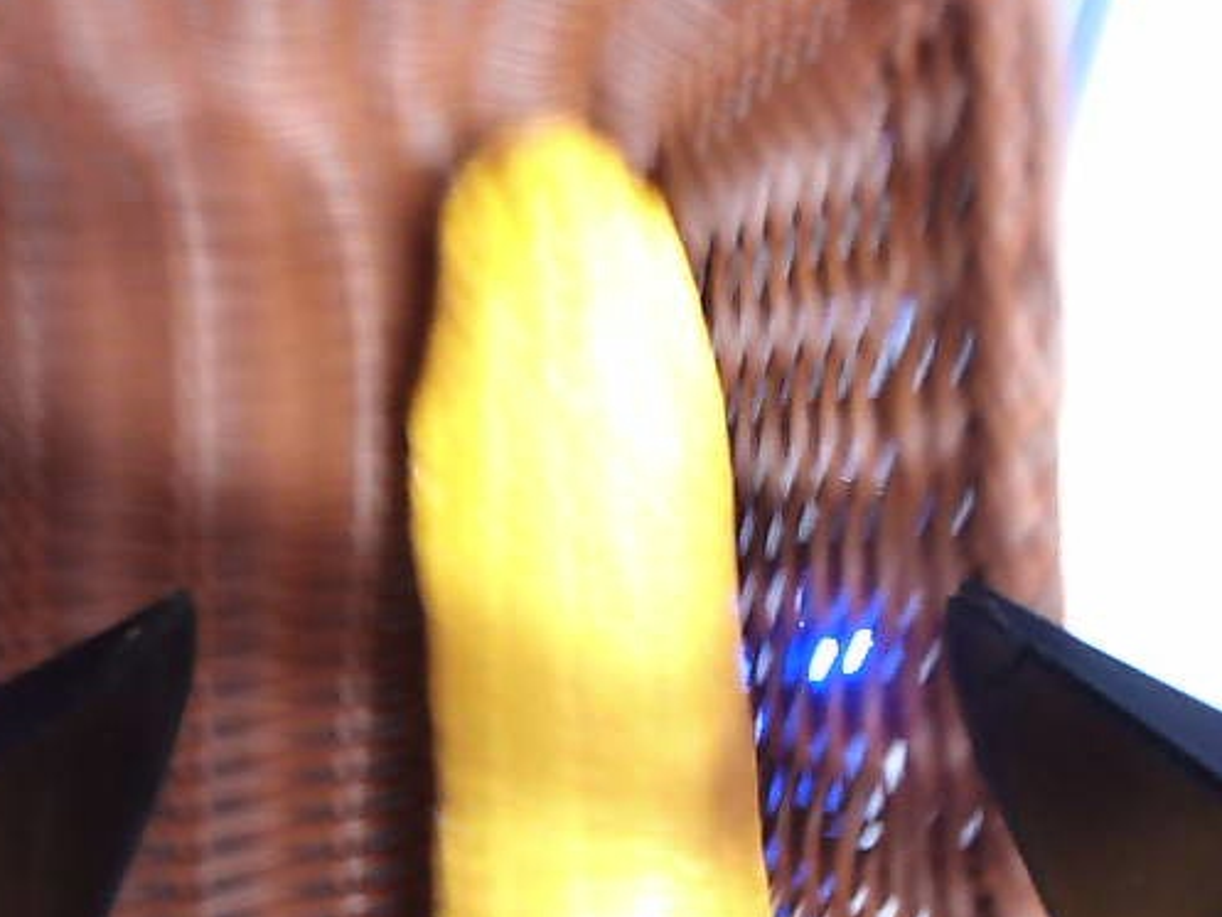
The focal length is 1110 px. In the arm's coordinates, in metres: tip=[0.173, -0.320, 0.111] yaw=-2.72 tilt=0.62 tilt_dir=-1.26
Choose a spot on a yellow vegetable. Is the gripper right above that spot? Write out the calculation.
Yellow vegetable: pixel (581, 620)
Going straight down, the gripper lands at: (546, 647)
Offset right in the picture ≈ 0.005 m
Offset up in the picture ≈ 0.004 m
Picture right, in the arm's axes = (cos(yaw), sin(yaw)) = (cos(-2.72), sin(-2.72)) = (-0.912, -0.409)
Picture up, in the arm's axes = (-sin(yaw), cos(yaw)) = (0.409, -0.912)
Move = offset right · picture right + offset up · picture up = 0.005 · (-0.912, -0.409) + 0.004 · (0.409, -0.912) = (-0.003, -0.006) m
New position = tip + move = (0.173, -0.320) + (-0.003, -0.006) = (0.170, -0.326) m
Length of the move = √((-0.003)² + (-0.006)²) = 0.007 m
Lined up (within 0.02 m)? 0.007 < 0.02, so yes
